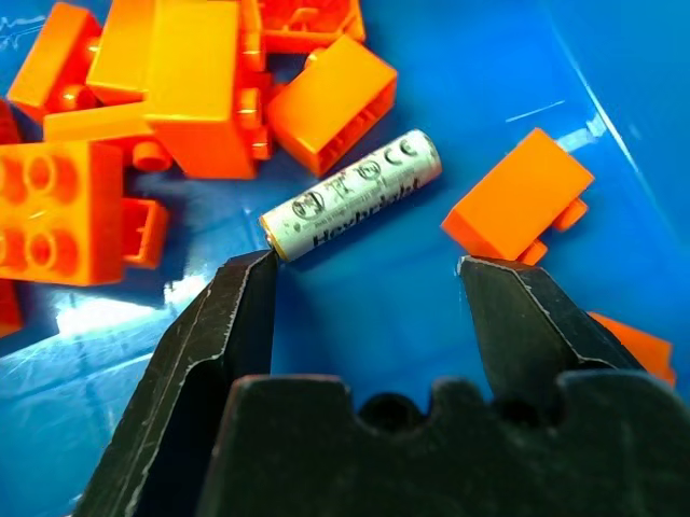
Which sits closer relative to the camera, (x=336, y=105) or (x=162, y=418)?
(x=162, y=418)

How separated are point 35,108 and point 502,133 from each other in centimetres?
12.2

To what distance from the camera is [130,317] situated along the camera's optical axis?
0.334 ft

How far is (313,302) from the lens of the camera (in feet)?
0.342

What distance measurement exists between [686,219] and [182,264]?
0.128m

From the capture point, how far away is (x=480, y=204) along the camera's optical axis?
0.098 m

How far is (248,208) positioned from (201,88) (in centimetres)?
3.2

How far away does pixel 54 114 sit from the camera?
0.101 meters

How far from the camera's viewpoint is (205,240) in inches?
4.24

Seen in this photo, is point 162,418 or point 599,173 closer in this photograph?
point 162,418

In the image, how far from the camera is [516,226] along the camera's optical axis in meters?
0.096

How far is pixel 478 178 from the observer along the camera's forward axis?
0.115 meters

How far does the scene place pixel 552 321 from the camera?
0.072 meters

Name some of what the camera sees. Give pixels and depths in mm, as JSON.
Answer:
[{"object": "slim silvery cylindrical battery", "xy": [353, 195], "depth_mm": 100}, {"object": "glossy blue plastic tray", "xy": [604, 66], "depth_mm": 117}]

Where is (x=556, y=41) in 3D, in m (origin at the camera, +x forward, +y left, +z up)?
(0.125, -0.065, 0.064)

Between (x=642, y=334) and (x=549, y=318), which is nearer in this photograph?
(x=549, y=318)

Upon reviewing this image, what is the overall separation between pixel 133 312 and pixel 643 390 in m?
0.102

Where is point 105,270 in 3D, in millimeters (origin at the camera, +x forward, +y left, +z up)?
(89, 49, -3)
